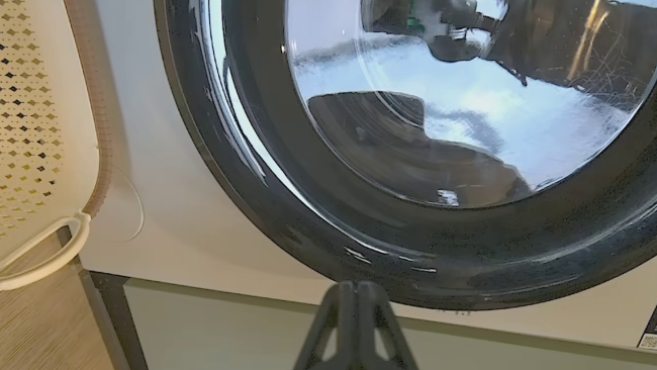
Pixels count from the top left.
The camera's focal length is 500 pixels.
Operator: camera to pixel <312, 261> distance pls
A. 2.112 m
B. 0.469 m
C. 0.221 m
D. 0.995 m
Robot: B. 0.469 m
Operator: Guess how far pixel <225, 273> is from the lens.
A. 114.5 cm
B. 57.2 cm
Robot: B. 57.2 cm
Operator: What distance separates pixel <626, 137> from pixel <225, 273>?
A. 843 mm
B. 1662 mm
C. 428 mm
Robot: C. 428 mm
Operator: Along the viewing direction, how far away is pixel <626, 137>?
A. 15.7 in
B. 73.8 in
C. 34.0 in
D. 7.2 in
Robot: A. 15.7 in
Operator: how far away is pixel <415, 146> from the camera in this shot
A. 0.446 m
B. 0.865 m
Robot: A. 0.446 m
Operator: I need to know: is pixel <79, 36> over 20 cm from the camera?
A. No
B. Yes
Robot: B. Yes
